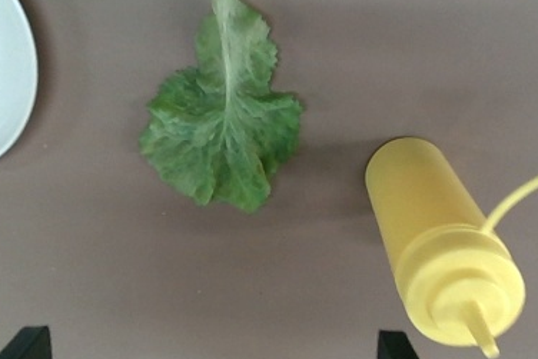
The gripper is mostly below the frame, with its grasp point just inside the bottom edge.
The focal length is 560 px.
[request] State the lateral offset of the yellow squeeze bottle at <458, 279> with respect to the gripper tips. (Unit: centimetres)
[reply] right 11.3 centimetres
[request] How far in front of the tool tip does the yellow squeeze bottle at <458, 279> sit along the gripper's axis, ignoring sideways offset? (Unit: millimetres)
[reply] 111 millimetres
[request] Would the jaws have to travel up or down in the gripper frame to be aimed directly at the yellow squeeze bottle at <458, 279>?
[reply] down
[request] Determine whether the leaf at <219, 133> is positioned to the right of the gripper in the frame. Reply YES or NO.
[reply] NO
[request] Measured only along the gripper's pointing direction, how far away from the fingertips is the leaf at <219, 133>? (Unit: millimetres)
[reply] 265 millimetres
